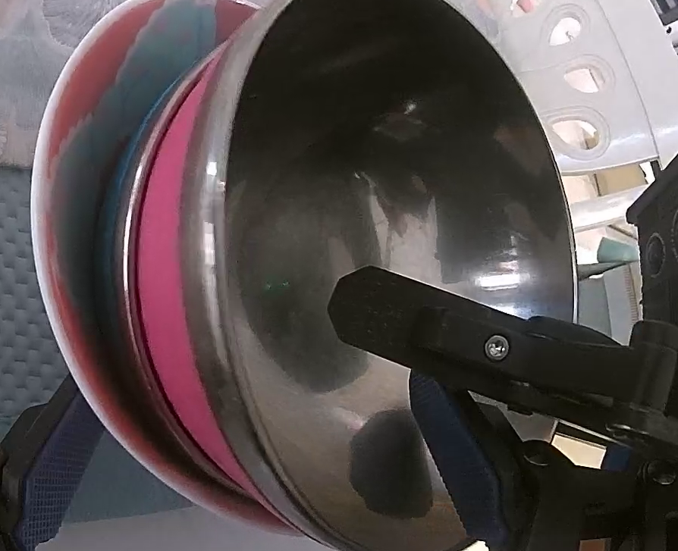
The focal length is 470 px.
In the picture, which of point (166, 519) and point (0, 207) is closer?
point (0, 207)

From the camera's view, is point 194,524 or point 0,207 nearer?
point 0,207

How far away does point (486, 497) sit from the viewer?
0.08 m

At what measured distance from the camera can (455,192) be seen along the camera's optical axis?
0.496 ft

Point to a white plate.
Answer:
(49, 183)

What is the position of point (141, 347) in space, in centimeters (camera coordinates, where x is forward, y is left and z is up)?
(7.7, 3.4, -1.3)

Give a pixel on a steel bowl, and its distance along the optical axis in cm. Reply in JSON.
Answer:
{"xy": [386, 245], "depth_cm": 14.6}

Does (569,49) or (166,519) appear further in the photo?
(569,49)

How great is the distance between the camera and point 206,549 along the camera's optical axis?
0.16m

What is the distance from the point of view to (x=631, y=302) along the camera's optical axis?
1.56 metres

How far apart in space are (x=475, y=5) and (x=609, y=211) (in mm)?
235

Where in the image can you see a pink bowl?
(174,275)

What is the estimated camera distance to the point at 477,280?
0.508 feet

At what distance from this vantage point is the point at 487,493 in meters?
0.08

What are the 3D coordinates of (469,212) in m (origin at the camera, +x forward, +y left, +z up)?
(0.153, -0.045, 0.020)

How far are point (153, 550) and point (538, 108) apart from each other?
0.49m

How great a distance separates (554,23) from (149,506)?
0.55m

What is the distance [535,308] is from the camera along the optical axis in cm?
15.1

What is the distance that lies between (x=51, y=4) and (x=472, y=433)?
0.21 m

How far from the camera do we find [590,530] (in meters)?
0.07
